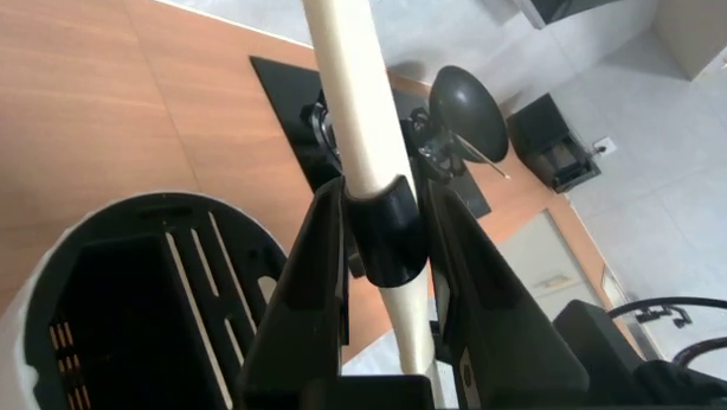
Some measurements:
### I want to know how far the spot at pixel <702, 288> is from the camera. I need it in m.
1.53 m

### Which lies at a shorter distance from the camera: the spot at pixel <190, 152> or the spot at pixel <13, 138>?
the spot at pixel <13, 138>

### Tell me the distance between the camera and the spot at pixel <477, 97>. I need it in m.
1.02 m

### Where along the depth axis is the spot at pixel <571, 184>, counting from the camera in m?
1.65 m

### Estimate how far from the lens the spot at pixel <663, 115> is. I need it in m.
1.58 m

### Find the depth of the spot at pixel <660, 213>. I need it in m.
1.61 m

